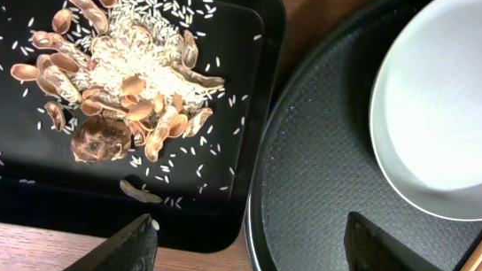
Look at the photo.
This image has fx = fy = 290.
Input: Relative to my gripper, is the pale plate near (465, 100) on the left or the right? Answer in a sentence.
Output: Compared with the jaws, the pale plate near (465, 100) is off to the right.
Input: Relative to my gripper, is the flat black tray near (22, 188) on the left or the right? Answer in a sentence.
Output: Compared with the jaws, the flat black tray near (22, 188) is off to the left.
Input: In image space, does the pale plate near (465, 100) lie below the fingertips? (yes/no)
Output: No.
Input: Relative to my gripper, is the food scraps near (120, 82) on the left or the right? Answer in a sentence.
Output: Compared with the jaws, the food scraps near (120, 82) is off to the left.
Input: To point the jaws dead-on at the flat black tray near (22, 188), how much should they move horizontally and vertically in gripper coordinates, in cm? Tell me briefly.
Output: It's 18.1 centimeters to the left and 6.9 centimeters down.
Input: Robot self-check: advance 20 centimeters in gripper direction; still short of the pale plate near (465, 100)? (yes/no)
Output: no
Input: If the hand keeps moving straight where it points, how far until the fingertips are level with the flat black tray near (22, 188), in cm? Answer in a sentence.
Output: The approach depth from the fingertips to the flat black tray near (22, 188) is about 10.8 centimeters.
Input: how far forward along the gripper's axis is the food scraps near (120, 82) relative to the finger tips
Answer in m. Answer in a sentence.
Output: Along where the gripper points, the separation between its tips and the food scraps near (120, 82) is 0.127 meters.
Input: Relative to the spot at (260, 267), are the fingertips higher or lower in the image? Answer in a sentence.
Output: In the image, the fingertips appear higher than the spot at (260, 267).
